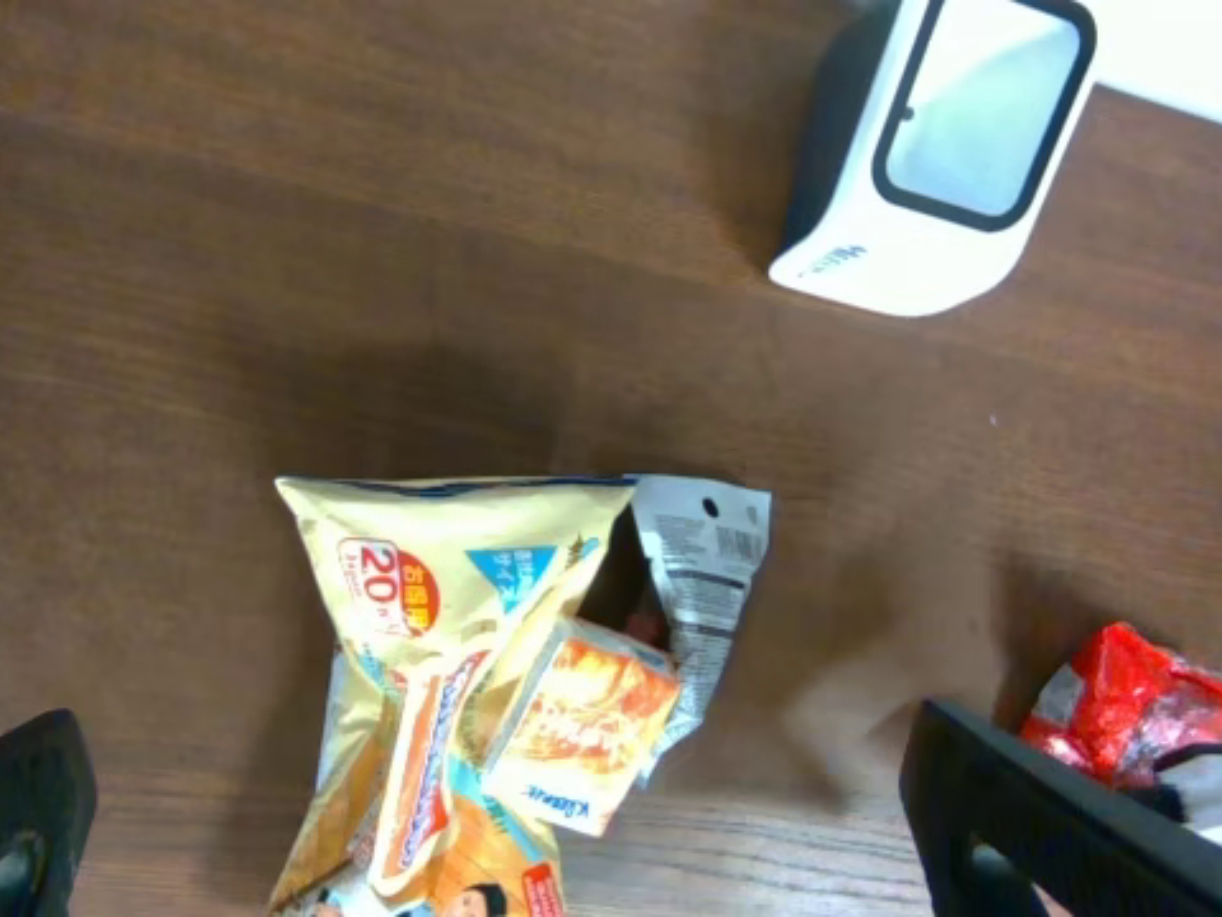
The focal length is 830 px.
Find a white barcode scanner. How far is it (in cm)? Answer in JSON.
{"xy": [950, 87], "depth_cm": 31.5}
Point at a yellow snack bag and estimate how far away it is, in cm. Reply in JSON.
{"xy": [454, 561], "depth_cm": 28.5}
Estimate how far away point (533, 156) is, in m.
0.36
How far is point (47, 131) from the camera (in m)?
0.32
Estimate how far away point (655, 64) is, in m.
0.37
